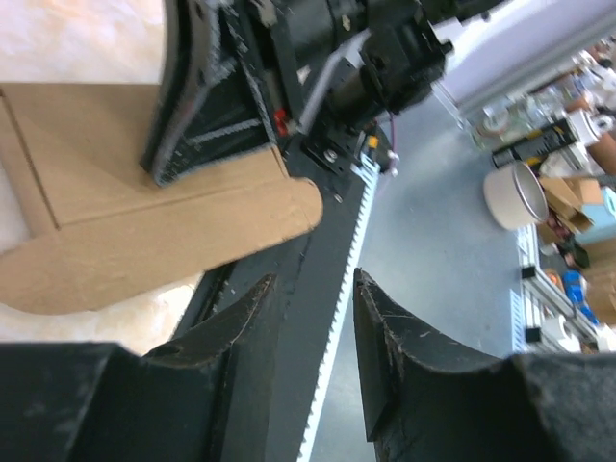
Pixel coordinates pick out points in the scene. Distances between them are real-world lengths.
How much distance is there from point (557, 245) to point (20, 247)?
4243 mm

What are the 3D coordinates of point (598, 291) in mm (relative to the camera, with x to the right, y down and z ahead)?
(2108, 440, 2746)

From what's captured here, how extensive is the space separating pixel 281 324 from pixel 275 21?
0.237 metres

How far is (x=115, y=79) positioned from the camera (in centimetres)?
30.4

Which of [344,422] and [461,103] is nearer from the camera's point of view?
[344,422]

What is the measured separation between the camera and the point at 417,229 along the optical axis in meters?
0.517

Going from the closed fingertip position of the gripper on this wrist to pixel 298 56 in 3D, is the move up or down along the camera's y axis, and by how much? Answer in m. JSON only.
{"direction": "up", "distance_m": 0.117}

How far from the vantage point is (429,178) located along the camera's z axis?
58.7 centimetres

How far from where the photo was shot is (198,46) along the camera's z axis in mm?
185

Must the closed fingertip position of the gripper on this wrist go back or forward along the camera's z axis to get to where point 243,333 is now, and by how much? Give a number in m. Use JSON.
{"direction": "back", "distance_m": 0.064}

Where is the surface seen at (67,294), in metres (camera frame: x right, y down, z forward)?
(-0.124, 0.032, 0.189)

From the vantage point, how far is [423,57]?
364 millimetres

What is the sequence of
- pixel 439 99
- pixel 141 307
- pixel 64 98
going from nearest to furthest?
pixel 64 98
pixel 141 307
pixel 439 99

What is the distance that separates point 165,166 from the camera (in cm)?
22.4

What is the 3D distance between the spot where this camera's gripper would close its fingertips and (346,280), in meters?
0.252

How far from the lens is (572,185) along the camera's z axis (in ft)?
11.052

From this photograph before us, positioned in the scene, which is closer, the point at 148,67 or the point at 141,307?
the point at 141,307

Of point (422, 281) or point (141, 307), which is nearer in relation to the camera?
point (141, 307)

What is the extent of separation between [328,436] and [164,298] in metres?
0.185

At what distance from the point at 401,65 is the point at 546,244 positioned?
3.466 metres

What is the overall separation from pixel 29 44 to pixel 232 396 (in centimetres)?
32.6

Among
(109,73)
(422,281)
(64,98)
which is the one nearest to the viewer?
(64,98)

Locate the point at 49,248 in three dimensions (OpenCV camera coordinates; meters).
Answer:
(-0.136, 0.009, 0.192)

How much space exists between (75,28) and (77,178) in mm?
165

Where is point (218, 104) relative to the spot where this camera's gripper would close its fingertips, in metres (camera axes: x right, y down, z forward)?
(-0.055, -0.091, 0.064)

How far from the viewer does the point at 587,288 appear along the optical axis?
289.5 cm

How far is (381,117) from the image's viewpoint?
21.77 inches
